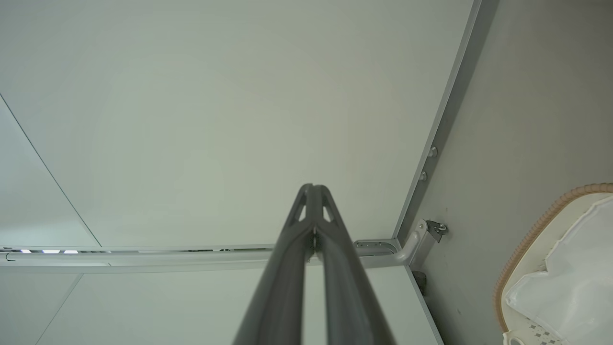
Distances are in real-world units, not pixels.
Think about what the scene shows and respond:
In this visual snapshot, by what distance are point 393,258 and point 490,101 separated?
1.846ft

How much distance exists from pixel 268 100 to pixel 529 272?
0.62 m

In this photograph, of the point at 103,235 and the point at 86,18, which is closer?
the point at 86,18

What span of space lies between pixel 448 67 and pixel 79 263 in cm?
125.7

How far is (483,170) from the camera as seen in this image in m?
0.58

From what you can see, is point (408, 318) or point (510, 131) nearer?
point (510, 131)

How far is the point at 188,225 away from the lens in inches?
32.56

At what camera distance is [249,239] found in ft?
2.90

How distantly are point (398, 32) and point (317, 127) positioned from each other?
0.30m

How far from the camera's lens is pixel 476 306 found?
60.6 centimetres

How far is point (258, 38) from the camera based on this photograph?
52.9 centimetres

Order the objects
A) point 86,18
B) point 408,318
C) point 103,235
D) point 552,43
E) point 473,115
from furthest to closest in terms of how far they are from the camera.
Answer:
point 103,235 > point 408,318 > point 473,115 > point 86,18 > point 552,43

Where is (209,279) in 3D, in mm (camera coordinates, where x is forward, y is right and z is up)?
(748, -311, -347)

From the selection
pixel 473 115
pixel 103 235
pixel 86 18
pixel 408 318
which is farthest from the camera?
pixel 103 235

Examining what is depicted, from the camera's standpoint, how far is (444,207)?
0.74m

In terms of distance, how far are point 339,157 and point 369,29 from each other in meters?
0.34

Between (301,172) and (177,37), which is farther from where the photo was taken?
(301,172)

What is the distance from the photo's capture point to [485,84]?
570 millimetres

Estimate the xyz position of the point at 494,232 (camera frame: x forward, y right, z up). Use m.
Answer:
(0.551, 0.453, -0.146)

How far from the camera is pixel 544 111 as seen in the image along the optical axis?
0.43m

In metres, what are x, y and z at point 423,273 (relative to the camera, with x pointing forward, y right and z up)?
(0.852, 0.428, -0.374)

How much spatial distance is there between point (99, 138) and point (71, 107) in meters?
0.10

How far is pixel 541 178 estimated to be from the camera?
442mm
